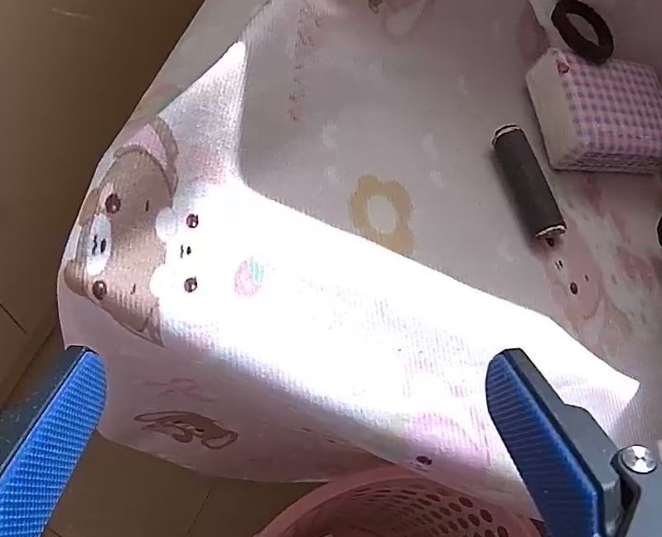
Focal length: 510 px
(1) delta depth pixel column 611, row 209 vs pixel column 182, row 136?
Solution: 4.5 centimeters.
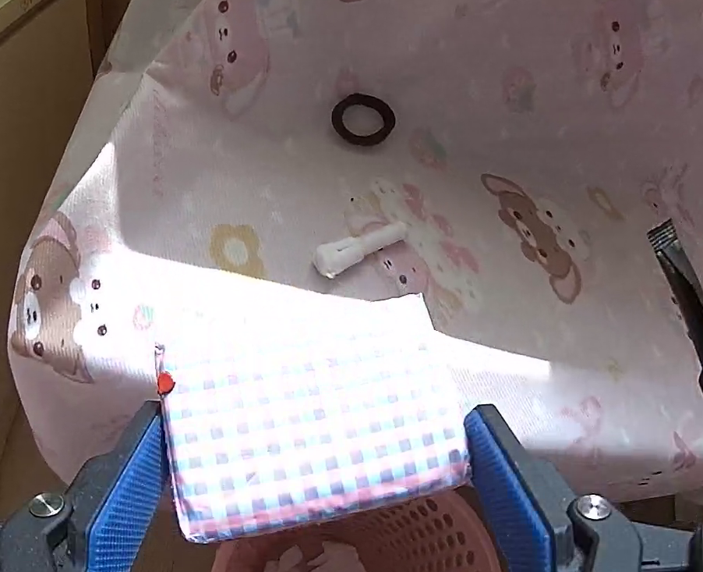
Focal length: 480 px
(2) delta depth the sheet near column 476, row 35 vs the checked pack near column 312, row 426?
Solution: 15.9 centimeters.
